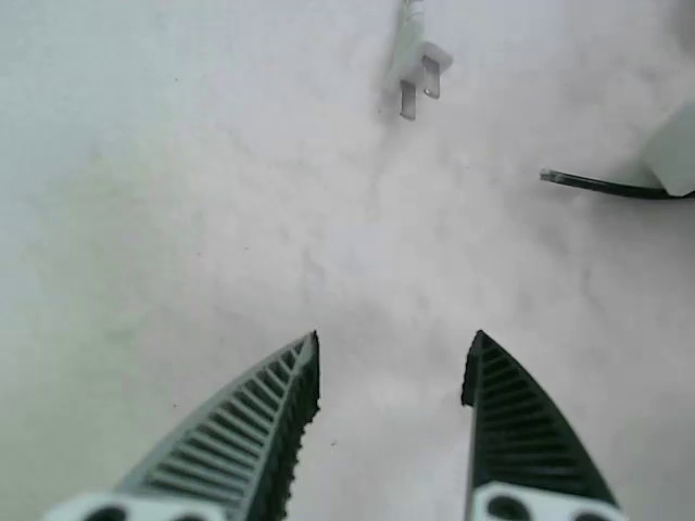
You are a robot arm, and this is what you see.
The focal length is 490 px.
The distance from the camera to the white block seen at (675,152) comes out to 153 mm.
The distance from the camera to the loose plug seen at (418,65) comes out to 161 mm.
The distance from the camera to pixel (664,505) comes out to 144 mm.
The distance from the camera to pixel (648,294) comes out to 154 mm.
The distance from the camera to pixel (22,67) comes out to 212 mm.
